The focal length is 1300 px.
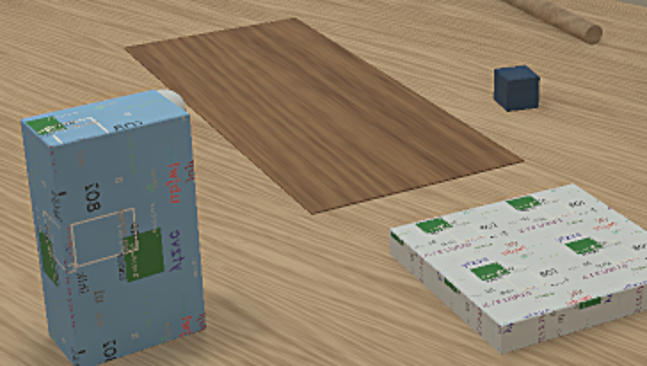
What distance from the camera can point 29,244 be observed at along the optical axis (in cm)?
109.0

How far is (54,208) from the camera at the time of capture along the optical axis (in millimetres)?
867

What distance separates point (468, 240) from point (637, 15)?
0.691m

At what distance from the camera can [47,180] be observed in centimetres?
86.6

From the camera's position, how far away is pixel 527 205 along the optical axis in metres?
1.074

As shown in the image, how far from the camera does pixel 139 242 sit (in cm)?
90.3

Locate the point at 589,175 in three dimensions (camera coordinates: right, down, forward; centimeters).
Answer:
(24.4, -0.7, 118.0)

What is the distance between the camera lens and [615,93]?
1.362m

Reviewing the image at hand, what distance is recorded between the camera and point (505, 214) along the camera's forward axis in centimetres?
106.0

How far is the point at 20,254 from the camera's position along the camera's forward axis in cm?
107.4

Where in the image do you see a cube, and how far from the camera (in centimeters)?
(516, 87), 131.3 centimeters

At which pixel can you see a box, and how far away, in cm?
(543, 265), 98.0 cm

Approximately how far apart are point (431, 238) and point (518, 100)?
1.118 feet

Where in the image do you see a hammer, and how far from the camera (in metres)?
(521, 0), 1.604 metres

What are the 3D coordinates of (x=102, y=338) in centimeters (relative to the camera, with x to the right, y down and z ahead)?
(-15.3, 10.8, 91.5)

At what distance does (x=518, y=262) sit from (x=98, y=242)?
31.7cm
